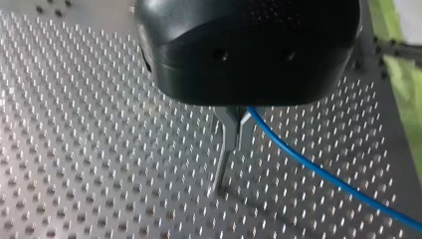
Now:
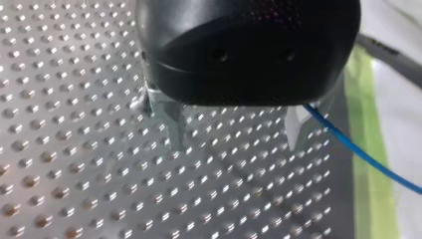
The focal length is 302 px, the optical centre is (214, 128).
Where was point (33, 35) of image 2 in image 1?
[122, 152]
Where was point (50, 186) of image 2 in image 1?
out of view
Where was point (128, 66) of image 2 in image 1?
[197, 157]
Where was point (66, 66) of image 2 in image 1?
[151, 173]
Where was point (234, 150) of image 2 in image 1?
[302, 215]
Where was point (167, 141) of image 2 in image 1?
[243, 223]
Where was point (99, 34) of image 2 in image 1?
[168, 133]
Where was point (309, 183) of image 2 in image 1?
[379, 233]
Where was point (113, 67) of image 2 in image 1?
[186, 162]
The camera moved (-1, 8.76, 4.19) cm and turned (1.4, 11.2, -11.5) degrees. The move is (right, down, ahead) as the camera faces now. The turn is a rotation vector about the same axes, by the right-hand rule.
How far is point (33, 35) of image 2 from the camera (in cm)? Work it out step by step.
In image 1: (122, 152)
Lens distortion: small
Corrected for the turn = (122, 152) rotated by (-1.4, -11.2, 11.5) degrees = (49, 135)
Parallax in y = 135 - 35 = 100 px
Pixels from centre = 135 - 128 = 7 px
Depth = (focal length * move down - pixels from centre * move ahead) / parallax = (302 * 8.76 - 7 * 4.19) / 100 = (2645.52 - 29.33) / 100 = 2616.19 / 100 = 26.2 cm
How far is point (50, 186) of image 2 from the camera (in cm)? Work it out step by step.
In image 1: out of view, so can't triangulate
Estimated depth ~ 20.2 cm
